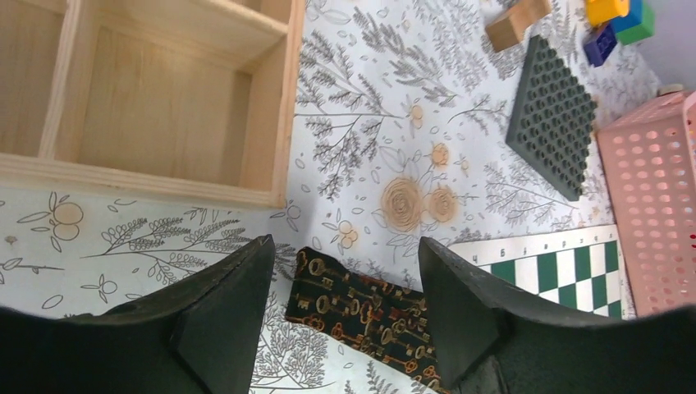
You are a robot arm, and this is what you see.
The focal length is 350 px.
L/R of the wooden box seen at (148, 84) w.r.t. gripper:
Left
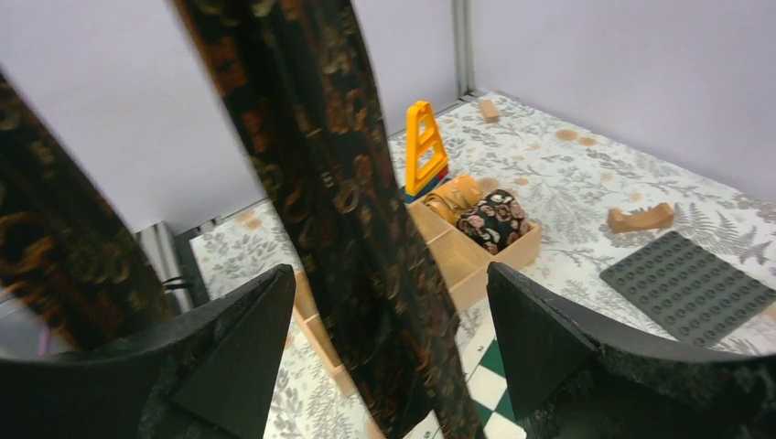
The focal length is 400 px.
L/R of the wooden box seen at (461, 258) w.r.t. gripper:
Right
